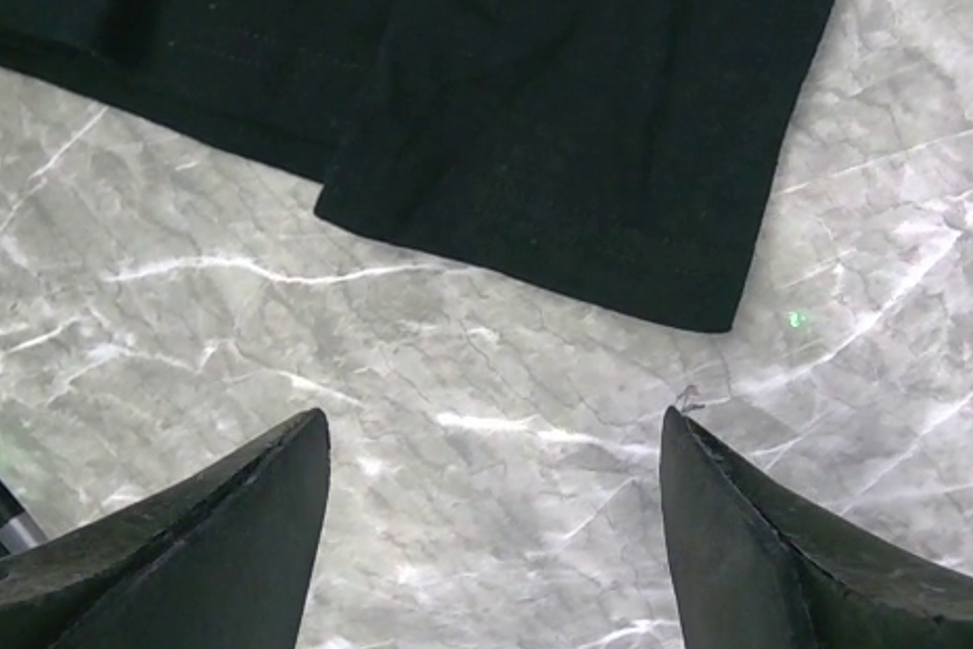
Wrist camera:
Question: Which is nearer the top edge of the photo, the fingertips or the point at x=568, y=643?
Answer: the fingertips

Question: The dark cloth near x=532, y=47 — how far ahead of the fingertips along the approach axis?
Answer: approximately 0.093 m

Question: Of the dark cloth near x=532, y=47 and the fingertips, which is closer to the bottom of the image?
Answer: the fingertips

